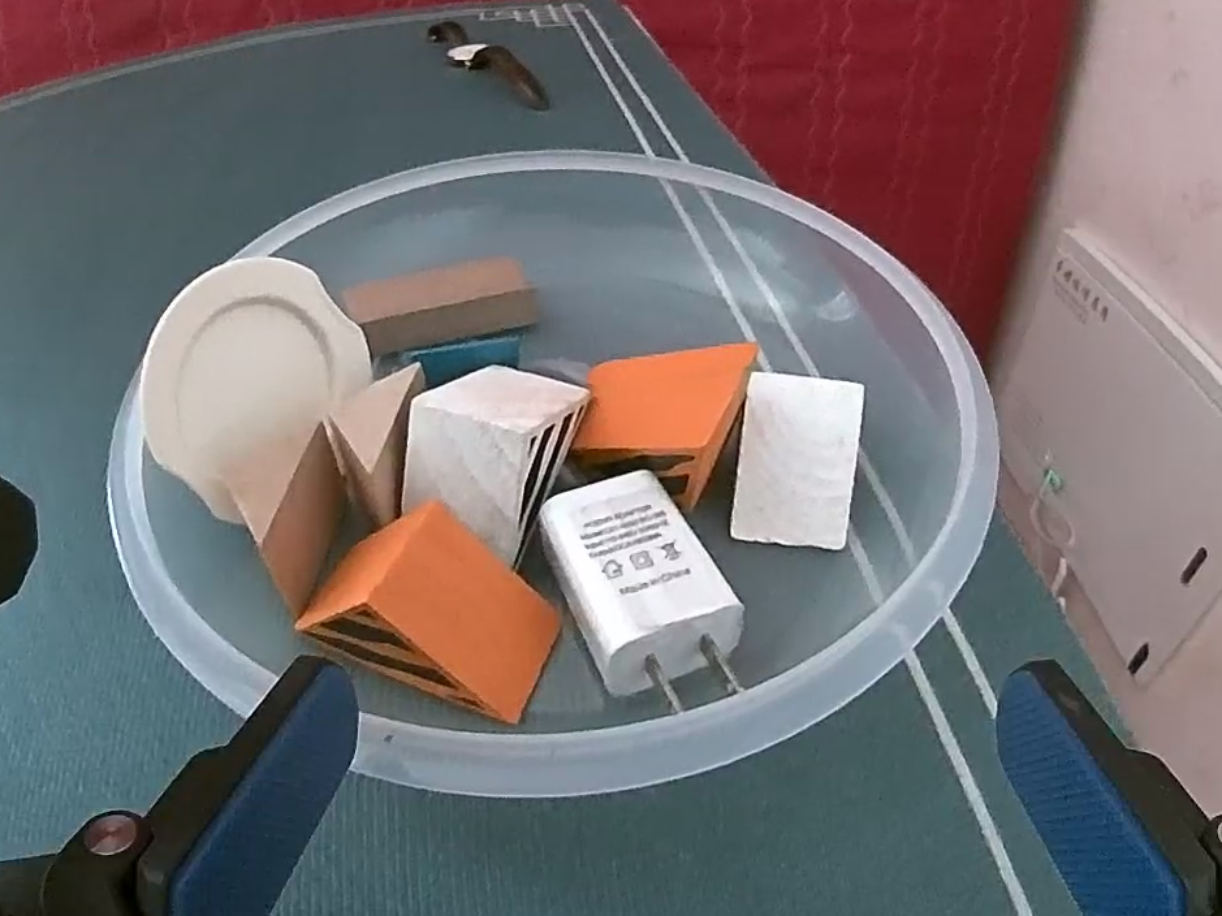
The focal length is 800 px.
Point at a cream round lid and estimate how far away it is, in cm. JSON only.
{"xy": [249, 385], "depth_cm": 17.6}
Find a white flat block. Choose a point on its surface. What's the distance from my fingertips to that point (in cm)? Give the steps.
Where the fingertips would meet: pixel (679, 653), depth: about 12.9 cm
White flat block: pixel (798, 463), depth: about 19.6 cm
Ahead = object depth - fingertip depth = 19.6 - 12.9 = 6.7 cm
Right of the fingertips: about 3.0 cm
Down from the fingertips: about -2.9 cm
Distance = sqrt(ahead^2 + right^2 + down^2) = sqrt(6.7^2 + 3.0^2 + (-2.9)^2) = 7.9 cm
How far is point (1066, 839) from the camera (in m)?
0.081
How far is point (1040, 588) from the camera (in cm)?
18.9
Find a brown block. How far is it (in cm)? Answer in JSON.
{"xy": [444, 301], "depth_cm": 23.7}
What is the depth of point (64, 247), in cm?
29.0
